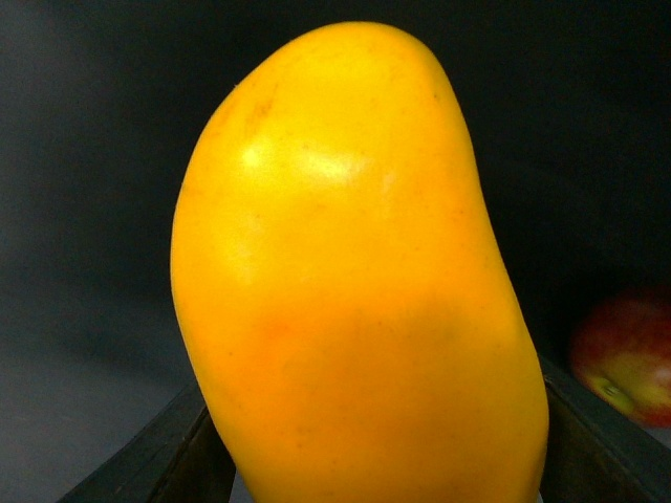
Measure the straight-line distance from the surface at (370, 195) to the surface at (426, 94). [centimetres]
1.8 cm.
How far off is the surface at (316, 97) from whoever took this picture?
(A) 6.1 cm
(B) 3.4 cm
A
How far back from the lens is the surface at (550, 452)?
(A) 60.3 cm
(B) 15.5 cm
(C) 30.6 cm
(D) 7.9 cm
D
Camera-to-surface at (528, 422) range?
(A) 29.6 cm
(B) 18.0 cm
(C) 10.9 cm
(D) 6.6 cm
D
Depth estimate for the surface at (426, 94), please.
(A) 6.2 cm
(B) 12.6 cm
A
